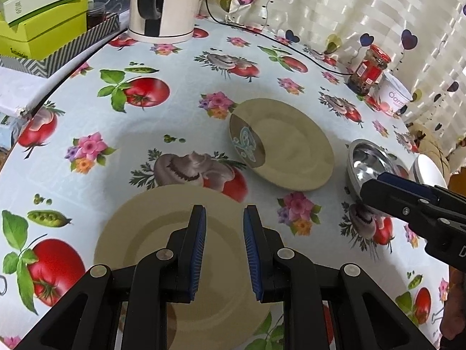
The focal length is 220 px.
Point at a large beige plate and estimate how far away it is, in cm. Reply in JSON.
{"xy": [278, 141], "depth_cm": 27.8}
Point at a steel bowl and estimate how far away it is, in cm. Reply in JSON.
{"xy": [368, 160], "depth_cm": 28.7}
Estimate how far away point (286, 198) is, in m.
0.238
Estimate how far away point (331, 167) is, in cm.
26.0
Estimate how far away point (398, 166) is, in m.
0.343
